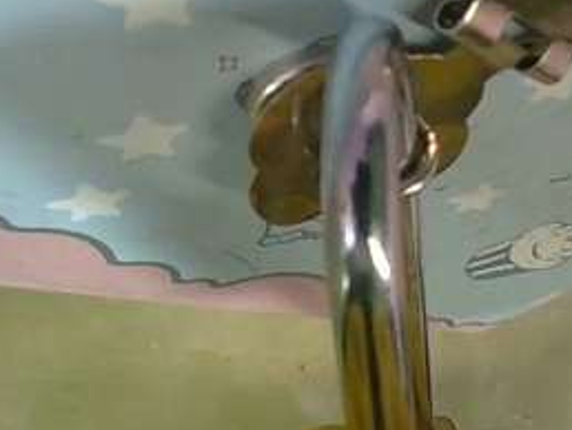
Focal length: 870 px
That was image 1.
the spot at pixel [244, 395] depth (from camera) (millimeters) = 167
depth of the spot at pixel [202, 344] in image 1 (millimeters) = 161
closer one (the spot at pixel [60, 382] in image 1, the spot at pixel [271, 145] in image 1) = spot at pixel [271, 145] in image 1
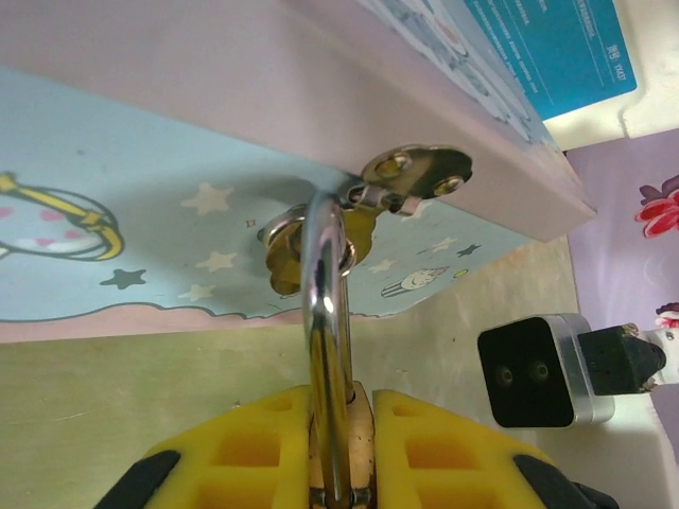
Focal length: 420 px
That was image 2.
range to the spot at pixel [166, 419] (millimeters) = 127
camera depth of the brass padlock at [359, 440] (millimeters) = 75
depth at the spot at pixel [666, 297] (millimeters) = 531
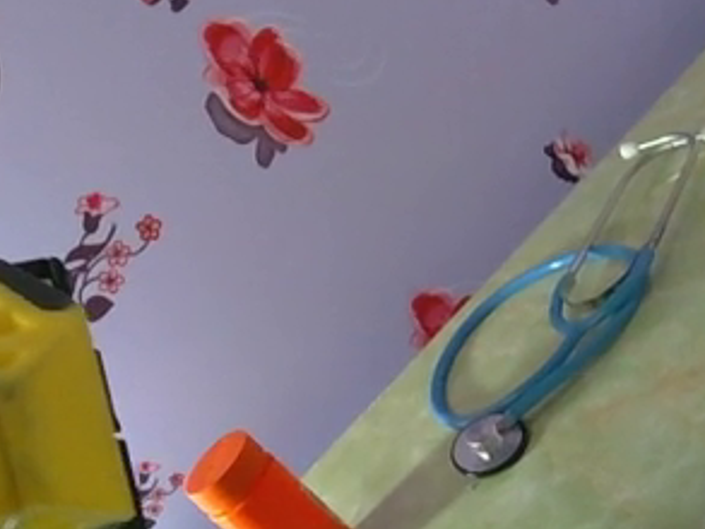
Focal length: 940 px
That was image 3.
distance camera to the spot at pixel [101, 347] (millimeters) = 722
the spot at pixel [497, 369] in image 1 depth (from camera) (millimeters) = 226
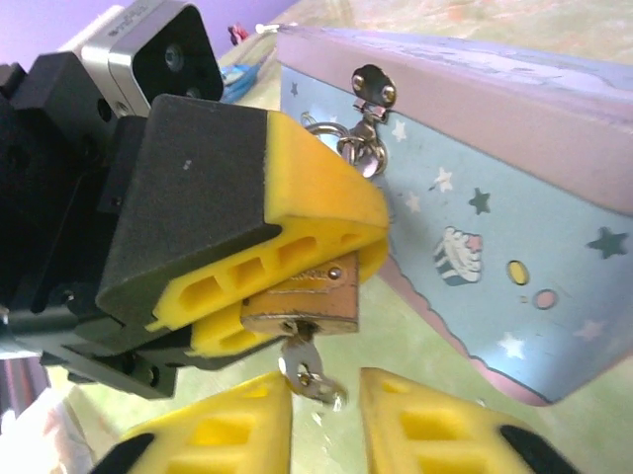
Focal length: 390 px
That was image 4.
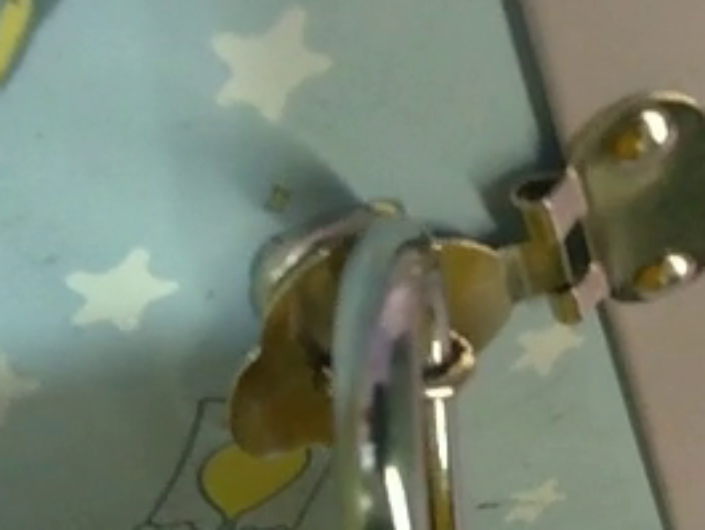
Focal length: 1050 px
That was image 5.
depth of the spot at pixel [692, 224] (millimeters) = 67
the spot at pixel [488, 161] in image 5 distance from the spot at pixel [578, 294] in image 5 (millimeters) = 12
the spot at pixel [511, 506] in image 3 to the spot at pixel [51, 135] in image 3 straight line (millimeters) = 432
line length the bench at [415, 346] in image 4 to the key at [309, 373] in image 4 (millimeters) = 112
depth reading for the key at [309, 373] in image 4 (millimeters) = 91
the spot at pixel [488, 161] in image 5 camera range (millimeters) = 65
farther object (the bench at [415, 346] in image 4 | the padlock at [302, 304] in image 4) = bench
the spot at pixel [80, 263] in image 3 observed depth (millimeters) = 713
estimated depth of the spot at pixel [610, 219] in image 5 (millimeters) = 67
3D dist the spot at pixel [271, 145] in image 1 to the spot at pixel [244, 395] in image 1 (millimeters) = 109
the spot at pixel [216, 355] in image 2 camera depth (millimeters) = 143
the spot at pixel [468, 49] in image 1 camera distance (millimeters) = 59
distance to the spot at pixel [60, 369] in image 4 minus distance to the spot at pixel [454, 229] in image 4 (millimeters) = 166
